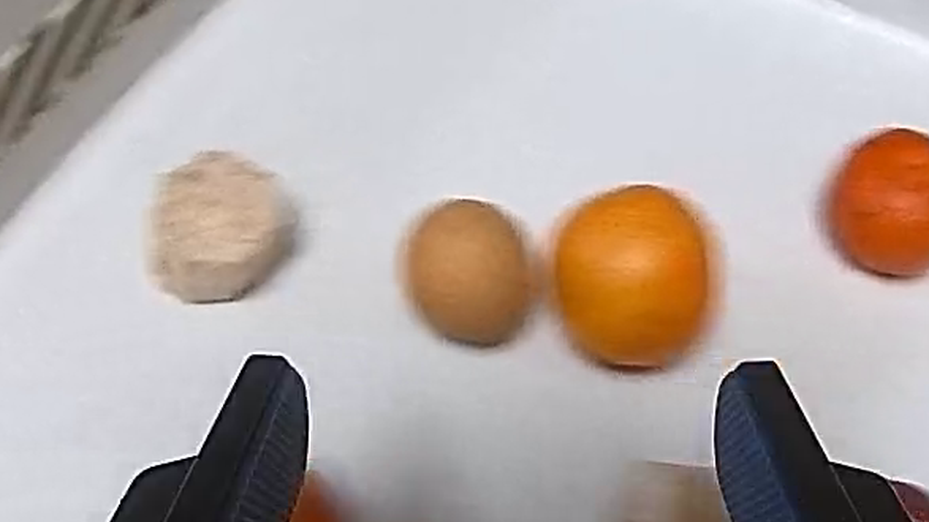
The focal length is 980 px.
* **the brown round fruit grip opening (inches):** 1.0
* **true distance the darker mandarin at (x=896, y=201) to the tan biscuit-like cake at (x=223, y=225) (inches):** 5.4
